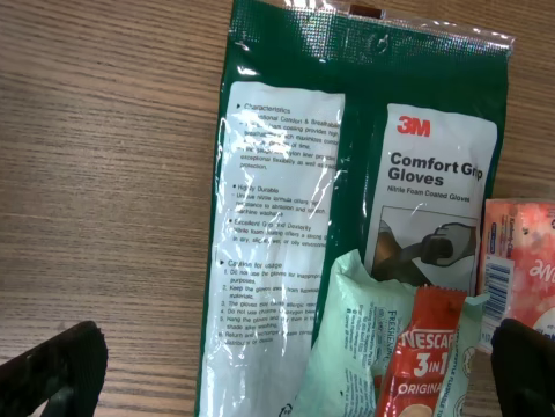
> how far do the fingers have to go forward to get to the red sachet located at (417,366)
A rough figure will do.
The red sachet located at (417,366): 1in.
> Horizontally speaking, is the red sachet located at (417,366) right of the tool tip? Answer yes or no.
yes
